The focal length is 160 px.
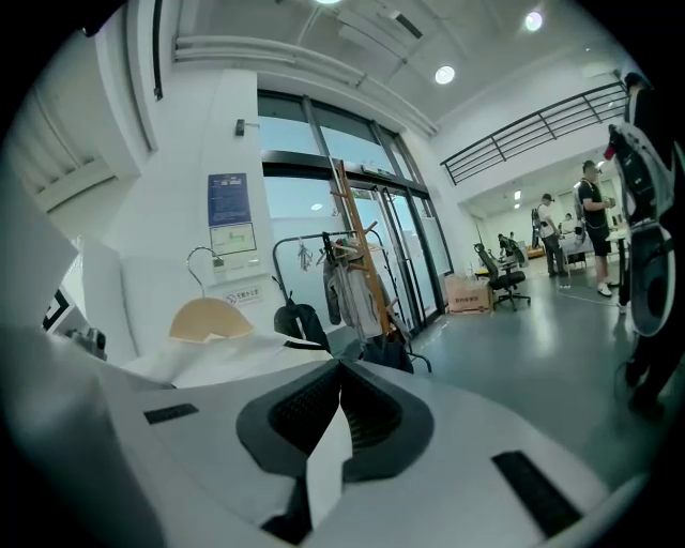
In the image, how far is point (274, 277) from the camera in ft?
3.496

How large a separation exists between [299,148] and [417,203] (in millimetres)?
2515

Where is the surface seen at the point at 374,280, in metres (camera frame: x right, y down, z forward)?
(0.146, 0.018, 0.752)

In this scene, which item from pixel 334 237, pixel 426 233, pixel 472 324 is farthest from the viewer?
pixel 426 233

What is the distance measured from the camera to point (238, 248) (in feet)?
3.145

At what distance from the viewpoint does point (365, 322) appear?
130.0 cm

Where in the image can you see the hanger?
[211, 316]

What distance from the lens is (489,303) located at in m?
2.079

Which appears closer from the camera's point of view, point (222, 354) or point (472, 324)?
point (222, 354)

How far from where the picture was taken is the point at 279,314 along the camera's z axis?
0.973m

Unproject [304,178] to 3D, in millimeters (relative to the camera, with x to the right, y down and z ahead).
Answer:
(-462, -1185, 1734)

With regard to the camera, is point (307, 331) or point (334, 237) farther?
point (334, 237)

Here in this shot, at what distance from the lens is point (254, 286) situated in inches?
39.06

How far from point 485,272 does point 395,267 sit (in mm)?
2316

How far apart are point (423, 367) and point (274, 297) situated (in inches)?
64.07

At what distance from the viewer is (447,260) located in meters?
3.257

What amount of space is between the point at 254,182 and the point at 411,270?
226.0cm

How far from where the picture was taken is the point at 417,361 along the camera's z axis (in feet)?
5.254
